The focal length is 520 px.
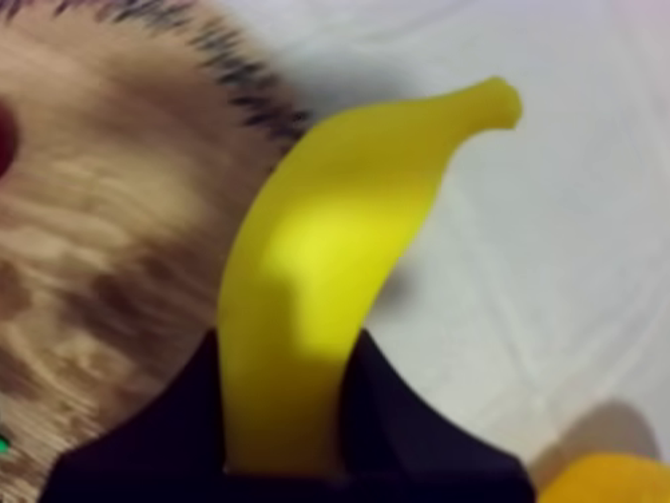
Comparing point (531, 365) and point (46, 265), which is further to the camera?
point (531, 365)

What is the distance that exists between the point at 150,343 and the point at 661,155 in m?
0.352

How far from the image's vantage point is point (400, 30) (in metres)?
0.259

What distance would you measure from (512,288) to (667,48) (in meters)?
0.238

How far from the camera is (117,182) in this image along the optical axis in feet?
0.734

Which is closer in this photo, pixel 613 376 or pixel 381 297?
pixel 381 297

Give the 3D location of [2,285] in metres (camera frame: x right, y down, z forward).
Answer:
(-0.158, 0.016, 0.211)

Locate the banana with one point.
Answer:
(324, 268)

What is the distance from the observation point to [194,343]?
0.770 feet

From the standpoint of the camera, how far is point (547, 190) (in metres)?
0.288

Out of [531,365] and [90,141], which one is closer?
[90,141]

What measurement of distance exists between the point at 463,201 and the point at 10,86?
0.240 meters

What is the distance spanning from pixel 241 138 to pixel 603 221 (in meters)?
0.229

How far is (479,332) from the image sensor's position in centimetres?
27.9

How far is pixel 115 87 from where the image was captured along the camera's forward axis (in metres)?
0.219

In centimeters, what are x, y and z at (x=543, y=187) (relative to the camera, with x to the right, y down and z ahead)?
(12.3, -3.7, 28.7)

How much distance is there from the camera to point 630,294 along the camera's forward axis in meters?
0.313

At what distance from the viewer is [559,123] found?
0.290 metres
